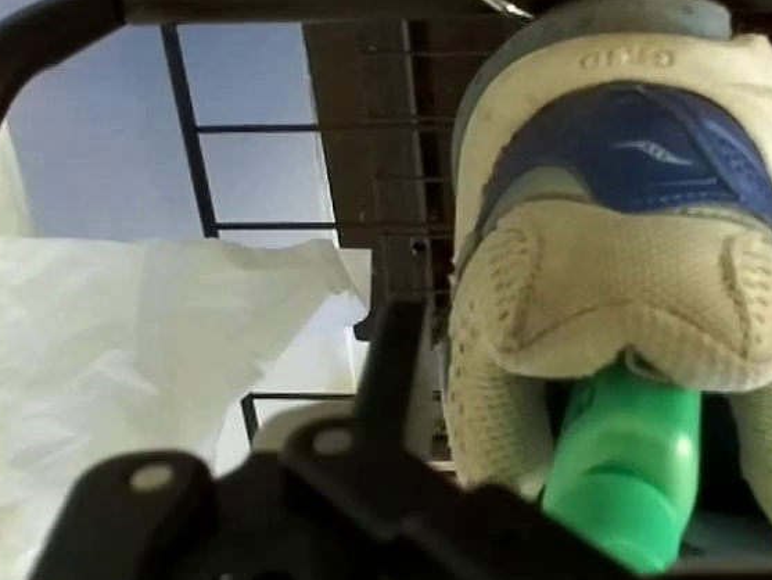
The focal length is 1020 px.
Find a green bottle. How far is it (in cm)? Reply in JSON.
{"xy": [624, 479], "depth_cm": 17.2}
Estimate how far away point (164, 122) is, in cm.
92.6
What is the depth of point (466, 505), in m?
0.095
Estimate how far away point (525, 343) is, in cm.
17.7
